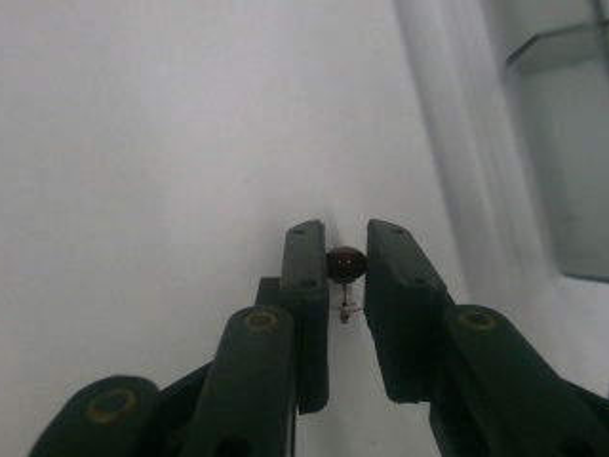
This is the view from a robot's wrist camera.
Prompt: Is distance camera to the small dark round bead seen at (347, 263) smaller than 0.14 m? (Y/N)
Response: Y

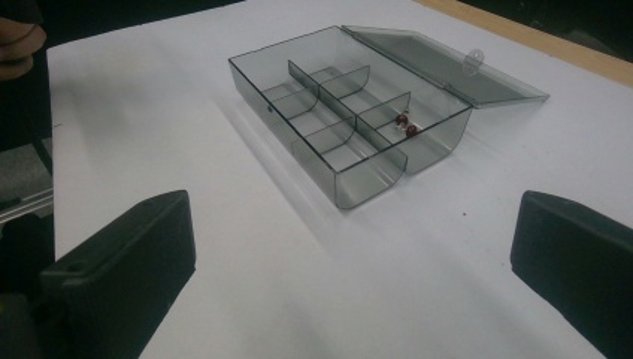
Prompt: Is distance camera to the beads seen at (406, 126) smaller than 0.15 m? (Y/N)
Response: N

